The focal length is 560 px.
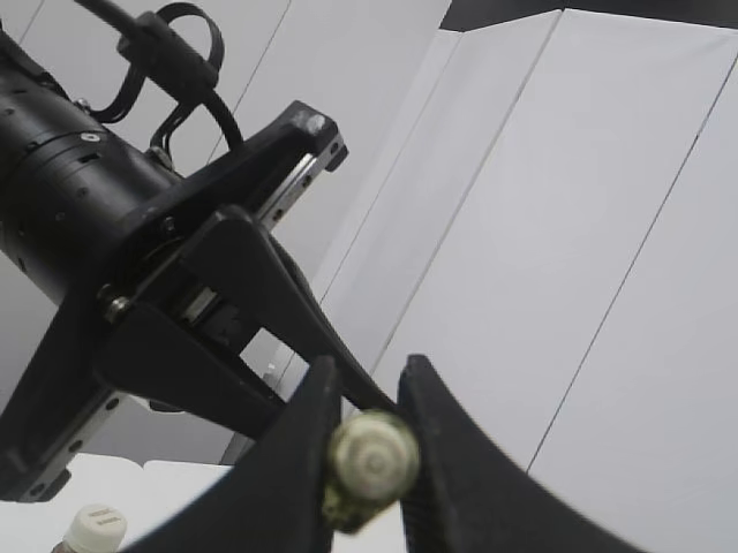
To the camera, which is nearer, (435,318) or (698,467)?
(698,467)

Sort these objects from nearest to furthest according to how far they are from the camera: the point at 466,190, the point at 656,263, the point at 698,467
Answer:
1. the point at 698,467
2. the point at 656,263
3. the point at 466,190

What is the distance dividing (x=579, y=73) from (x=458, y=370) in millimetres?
770

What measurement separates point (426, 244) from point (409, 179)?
0.798ft

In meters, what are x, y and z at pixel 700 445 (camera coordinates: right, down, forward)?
(0.547, 0.317, 0.947)

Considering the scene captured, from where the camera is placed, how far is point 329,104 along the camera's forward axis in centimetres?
159.2

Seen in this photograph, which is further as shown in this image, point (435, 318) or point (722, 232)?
point (435, 318)

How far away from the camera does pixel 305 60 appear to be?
4.986ft

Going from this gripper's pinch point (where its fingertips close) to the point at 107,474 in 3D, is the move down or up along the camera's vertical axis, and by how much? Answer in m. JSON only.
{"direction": "down", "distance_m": 0.260}

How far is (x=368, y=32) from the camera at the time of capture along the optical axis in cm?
161.5

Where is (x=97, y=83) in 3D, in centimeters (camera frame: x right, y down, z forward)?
(-59.7, -37.3, 124.6)

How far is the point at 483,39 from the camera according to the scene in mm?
1638

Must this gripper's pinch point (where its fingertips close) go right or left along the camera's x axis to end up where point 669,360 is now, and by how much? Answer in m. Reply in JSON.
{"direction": "right", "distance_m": 0.537}

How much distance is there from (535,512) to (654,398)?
1094 mm

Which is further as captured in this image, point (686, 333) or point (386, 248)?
point (386, 248)

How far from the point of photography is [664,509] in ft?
3.11

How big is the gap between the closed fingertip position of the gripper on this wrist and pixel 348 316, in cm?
149.9

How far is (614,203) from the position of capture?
3.931ft

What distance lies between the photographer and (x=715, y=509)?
901 millimetres

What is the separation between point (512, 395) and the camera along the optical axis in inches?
46.96

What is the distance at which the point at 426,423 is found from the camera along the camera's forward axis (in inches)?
3.52

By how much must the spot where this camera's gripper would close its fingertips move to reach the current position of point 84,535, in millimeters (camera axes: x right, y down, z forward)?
(-183, 155, 245)

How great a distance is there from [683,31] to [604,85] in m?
0.18

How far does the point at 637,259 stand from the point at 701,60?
44.8 centimetres

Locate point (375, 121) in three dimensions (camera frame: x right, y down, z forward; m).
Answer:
(0.013, -0.398, 1.696)

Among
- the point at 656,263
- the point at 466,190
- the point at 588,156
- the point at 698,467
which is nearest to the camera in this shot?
the point at 698,467

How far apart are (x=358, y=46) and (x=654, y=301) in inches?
40.67
